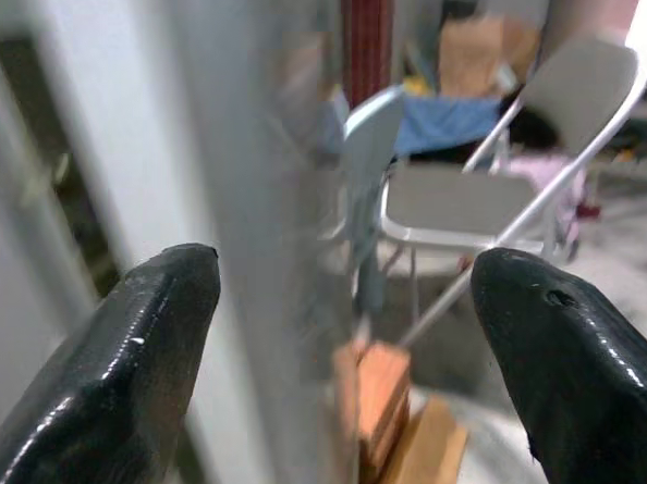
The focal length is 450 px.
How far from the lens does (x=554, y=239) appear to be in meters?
0.820

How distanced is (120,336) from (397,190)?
0.986 m

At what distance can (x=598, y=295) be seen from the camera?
7.4 cm

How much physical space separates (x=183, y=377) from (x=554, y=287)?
6.7 centimetres

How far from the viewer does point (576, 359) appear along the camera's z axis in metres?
0.066

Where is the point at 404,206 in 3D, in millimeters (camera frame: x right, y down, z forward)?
(175, -77, 959)

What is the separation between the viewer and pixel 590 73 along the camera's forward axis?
0.824m

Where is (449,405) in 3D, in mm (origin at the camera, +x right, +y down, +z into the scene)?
(284, 371, 997)

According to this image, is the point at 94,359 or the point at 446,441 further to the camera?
the point at 446,441

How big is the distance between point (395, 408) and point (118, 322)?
0.856 m

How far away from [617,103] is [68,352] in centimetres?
86.7

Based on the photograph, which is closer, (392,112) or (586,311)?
(586,311)

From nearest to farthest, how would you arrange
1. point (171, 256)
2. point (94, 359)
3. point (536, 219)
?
1. point (94, 359)
2. point (171, 256)
3. point (536, 219)

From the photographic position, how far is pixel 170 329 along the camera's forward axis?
7.1cm

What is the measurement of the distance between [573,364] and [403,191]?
97.3 cm

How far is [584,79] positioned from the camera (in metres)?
0.832

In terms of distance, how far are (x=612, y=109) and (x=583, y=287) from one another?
0.806 metres

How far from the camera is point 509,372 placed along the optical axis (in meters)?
0.086

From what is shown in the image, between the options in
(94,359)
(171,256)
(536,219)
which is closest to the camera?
(94,359)

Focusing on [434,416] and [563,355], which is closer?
[563,355]

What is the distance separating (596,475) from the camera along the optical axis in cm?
6.5

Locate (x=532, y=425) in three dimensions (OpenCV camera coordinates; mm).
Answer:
(38, 33, 79)

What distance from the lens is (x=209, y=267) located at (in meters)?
0.096
